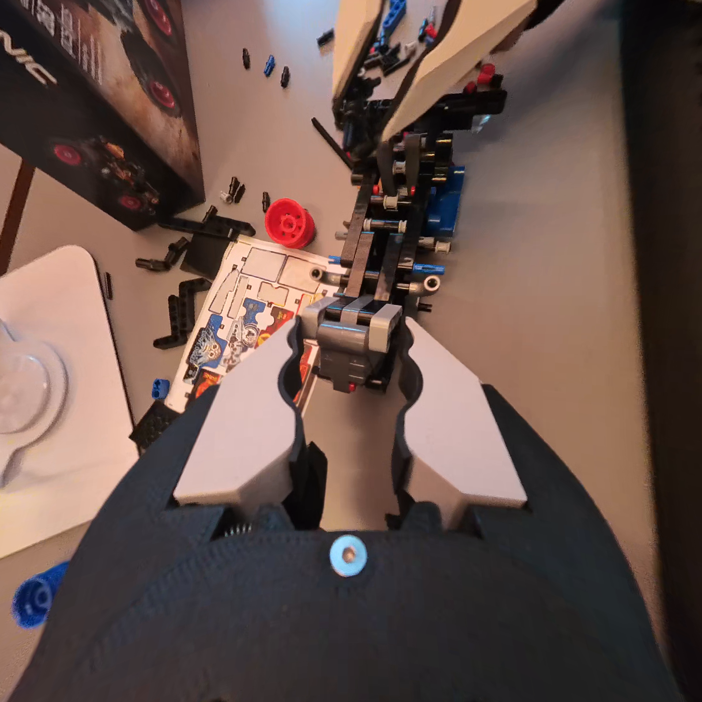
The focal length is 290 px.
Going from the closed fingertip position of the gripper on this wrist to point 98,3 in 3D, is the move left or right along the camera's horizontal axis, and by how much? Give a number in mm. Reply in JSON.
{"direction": "left", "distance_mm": 148}

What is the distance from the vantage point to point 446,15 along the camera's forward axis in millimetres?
106

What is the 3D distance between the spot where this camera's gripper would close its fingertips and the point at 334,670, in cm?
12.7

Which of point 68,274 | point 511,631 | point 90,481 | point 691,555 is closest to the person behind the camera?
point 511,631

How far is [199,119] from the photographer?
10.33 inches

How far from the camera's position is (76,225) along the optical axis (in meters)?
0.264

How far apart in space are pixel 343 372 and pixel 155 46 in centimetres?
29.4

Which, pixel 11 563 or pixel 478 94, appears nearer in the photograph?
pixel 478 94

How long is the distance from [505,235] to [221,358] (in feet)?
0.728

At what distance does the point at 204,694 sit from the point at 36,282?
350 millimetres

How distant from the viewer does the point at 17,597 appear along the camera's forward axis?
0.194 meters

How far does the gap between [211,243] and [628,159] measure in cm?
30.3

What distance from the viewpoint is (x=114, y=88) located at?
17.1cm

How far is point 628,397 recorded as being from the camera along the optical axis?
0.176 m

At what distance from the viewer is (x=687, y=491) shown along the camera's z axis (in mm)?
152

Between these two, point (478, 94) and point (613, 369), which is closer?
point (478, 94)

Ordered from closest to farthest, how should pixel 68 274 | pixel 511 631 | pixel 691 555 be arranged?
1. pixel 511 631
2. pixel 691 555
3. pixel 68 274

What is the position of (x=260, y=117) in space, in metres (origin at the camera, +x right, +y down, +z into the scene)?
(-0.078, -0.199, 0.252)

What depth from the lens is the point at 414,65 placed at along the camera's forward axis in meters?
0.109

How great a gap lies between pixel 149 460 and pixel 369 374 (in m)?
0.098

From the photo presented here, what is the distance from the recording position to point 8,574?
0.715 feet

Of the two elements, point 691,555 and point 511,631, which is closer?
point 511,631

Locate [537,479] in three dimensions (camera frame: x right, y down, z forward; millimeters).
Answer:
(41, 28, 65)

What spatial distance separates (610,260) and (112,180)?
13.36 inches

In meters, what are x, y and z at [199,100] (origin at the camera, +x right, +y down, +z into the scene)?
(-0.137, -0.226, 0.266)

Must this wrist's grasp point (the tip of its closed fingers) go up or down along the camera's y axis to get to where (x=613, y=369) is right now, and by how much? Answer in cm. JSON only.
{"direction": "down", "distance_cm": 2.7}

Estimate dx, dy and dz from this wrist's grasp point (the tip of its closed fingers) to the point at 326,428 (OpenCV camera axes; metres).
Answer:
(-0.017, 0.068, 0.049)
